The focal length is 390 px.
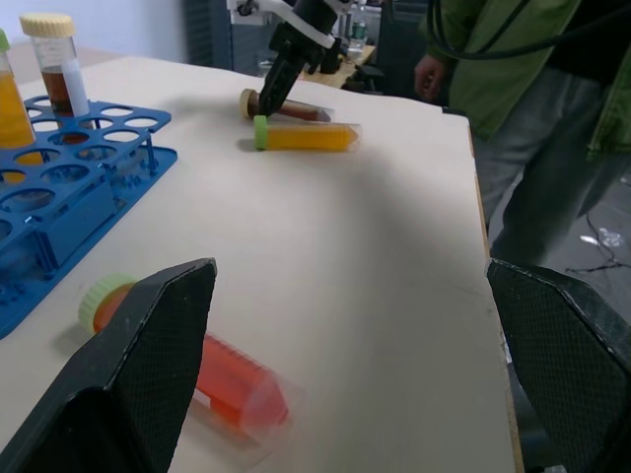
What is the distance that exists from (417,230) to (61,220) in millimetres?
248

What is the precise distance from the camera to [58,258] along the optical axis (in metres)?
0.229

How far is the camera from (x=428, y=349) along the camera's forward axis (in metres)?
0.214

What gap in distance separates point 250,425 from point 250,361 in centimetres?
2.7

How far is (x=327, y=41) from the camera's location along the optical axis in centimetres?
40.9

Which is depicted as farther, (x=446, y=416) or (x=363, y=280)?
(x=363, y=280)

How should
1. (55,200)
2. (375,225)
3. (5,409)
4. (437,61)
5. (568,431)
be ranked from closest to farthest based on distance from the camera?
(568,431) < (5,409) < (55,200) < (375,225) < (437,61)

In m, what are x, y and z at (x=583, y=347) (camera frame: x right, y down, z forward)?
(0.045, 0.019, 0.065)

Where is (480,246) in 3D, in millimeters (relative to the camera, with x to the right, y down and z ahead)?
(128, 8, 303)

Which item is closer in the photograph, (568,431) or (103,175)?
(568,431)

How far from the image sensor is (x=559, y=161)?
2.558 feet

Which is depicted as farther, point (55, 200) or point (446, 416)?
point (55, 200)

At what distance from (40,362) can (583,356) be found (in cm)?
22.2

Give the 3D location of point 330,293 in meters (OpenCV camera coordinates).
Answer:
(0.009, 0.035, 0.244)

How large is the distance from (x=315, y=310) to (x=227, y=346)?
0.065 m

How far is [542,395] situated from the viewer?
0.076m

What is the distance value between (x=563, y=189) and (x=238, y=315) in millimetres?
815

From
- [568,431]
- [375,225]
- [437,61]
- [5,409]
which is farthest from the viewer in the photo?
[437,61]

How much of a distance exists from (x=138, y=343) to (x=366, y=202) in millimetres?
293

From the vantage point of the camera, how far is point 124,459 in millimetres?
60

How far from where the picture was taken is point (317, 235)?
29.3cm

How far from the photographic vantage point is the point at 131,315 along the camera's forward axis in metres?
0.066

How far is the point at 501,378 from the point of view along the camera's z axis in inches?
7.95
